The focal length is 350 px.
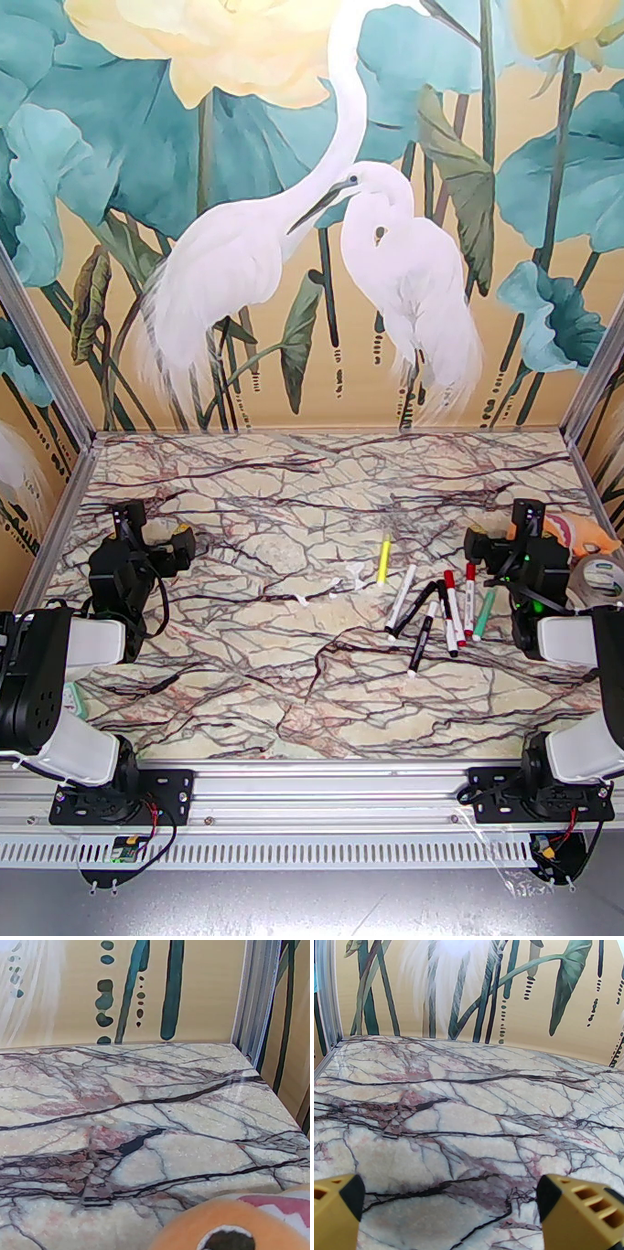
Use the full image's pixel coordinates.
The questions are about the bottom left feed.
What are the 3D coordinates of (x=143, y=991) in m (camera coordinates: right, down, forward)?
(-0.010, -0.132, 0.438)

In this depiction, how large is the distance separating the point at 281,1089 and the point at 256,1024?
9.6 cm

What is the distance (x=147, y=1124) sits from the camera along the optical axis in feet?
1.022

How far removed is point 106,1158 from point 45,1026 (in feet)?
0.752

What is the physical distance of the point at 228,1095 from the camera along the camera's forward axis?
14.40 inches

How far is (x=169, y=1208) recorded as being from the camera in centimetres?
24.0

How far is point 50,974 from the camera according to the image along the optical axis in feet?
1.283

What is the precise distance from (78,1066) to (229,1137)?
179 millimetres

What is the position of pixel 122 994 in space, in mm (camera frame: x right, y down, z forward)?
(-38, -127, 433)

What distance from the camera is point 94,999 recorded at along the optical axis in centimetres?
42.6

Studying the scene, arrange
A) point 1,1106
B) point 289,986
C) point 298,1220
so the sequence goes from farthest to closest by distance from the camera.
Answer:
1. point 289,986
2. point 1,1106
3. point 298,1220

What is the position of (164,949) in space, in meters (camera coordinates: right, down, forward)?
(0.020, -0.181, 0.413)

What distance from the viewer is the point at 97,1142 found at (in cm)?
28.4

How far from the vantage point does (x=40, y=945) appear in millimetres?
367

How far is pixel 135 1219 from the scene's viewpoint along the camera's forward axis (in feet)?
0.749

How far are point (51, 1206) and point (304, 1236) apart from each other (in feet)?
0.554

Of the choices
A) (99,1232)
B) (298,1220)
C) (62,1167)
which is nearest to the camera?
(298,1220)

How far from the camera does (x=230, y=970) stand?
1.484 ft

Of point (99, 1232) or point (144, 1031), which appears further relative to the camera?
point (144, 1031)

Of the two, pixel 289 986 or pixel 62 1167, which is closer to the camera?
pixel 62 1167

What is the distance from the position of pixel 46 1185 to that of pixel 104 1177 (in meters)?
0.044

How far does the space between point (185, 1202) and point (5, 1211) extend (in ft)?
0.417
